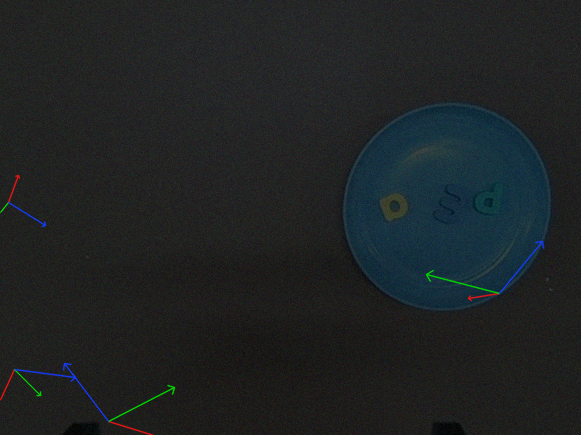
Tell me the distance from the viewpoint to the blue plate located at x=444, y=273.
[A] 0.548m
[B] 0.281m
A
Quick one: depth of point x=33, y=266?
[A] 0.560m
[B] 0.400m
A
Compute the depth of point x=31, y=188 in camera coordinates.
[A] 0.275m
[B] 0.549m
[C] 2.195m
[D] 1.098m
B
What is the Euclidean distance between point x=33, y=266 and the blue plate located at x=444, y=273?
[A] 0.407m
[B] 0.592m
A
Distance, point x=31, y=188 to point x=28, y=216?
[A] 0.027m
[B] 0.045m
A
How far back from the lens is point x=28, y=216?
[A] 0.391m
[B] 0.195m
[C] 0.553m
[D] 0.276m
C
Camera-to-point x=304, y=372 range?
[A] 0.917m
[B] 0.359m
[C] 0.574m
C
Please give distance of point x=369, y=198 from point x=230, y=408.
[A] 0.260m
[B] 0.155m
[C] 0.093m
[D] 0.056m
A
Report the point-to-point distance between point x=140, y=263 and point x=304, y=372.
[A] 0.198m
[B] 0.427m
A
